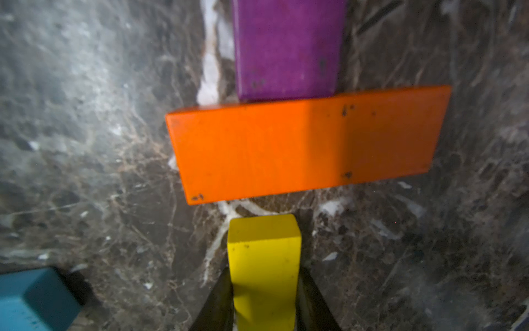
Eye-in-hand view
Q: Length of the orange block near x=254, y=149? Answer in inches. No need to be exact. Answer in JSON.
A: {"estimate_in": 3}
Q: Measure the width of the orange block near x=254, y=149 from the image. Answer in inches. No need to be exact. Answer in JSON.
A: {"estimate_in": 1}
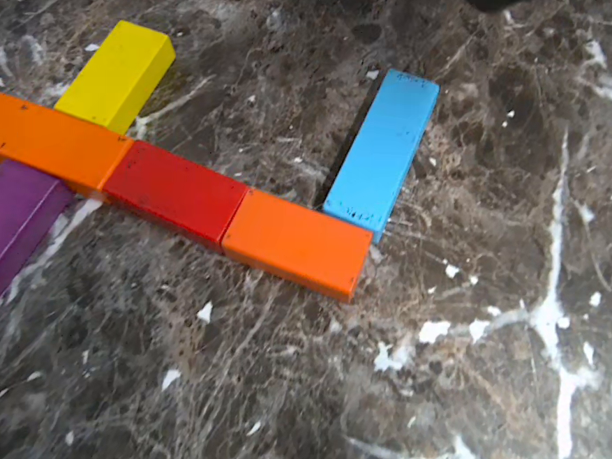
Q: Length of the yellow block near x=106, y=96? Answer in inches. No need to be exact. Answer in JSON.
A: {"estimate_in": 2}
